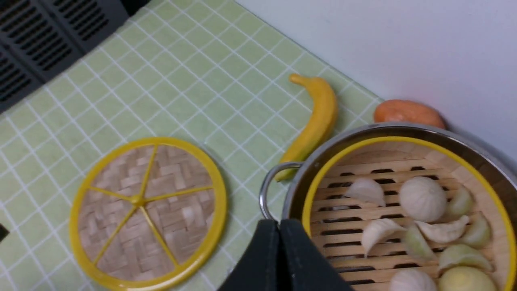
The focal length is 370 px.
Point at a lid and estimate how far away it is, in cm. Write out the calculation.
Position in the image: (148, 217)
Endpoints: (71, 215), (226, 210)
Apparent size = √((226 − 71)² + (215 − 210)²) = 155 px
True size ≈ 20.5 cm
Distance = focal length × true size ÷ apparent size = 370 × 20.5 ÷ 155 = 48.9 cm
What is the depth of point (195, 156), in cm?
50.1
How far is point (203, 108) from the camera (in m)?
0.58
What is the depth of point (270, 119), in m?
0.55
